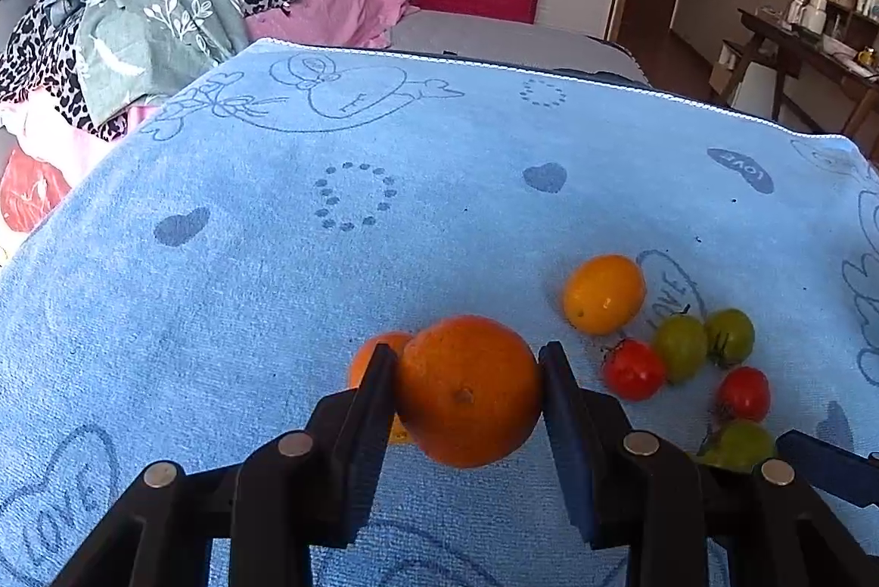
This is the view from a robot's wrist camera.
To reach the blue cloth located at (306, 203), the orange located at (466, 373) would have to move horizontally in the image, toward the left.
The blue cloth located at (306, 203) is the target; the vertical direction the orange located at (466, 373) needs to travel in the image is up.
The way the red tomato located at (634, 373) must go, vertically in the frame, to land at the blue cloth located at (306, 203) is up.
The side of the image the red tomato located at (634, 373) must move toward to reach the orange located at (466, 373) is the left.
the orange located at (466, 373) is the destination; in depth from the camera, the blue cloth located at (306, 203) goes closer
